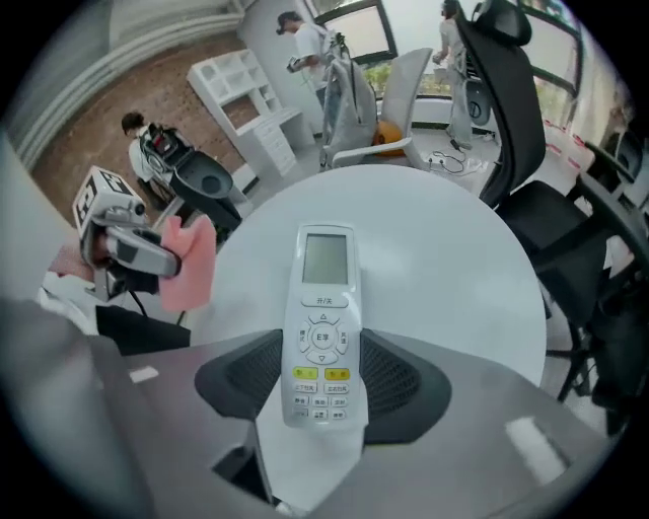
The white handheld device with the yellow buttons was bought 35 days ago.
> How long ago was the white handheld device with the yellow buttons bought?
35 days ago
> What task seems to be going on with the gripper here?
Handling a remote control
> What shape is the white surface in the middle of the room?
It is round.
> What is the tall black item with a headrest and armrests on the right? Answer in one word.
Chair
> Which one is deeper in the image, point (367, 177) or the remote control at pixel (326, 295)?
point (367, 177)
